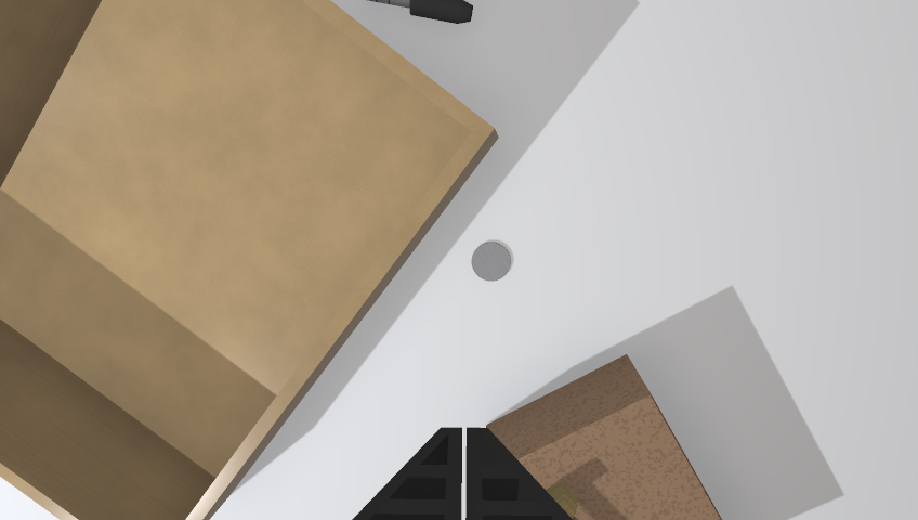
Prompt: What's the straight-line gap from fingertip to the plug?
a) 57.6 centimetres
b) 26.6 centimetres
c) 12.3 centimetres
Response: b)

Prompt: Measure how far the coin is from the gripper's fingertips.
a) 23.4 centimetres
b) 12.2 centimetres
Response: a)

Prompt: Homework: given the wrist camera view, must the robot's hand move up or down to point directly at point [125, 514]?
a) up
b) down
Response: b)

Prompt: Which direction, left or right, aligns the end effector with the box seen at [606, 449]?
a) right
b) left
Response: a)

